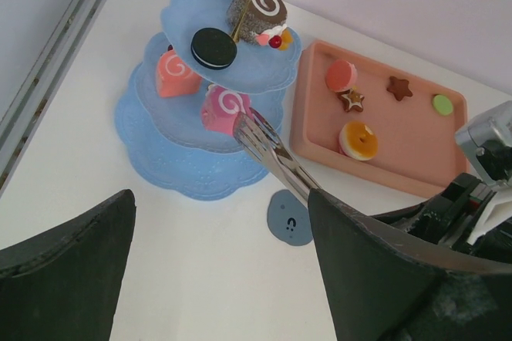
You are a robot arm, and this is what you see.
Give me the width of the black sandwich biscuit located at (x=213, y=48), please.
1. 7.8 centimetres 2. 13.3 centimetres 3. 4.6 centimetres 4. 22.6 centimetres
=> 3. 4.6 centimetres
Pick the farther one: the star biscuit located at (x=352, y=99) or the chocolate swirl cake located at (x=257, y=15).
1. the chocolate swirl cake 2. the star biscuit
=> 2. the star biscuit
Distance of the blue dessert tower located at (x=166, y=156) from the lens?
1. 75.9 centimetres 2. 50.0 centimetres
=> 2. 50.0 centimetres
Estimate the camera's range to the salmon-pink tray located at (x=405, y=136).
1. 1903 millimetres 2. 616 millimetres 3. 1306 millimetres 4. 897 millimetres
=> 2. 616 millimetres
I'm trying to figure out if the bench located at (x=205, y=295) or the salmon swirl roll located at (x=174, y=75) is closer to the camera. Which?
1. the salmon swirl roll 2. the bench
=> 1. the salmon swirl roll
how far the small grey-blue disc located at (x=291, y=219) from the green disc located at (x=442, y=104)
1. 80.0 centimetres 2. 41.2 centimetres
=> 2. 41.2 centimetres
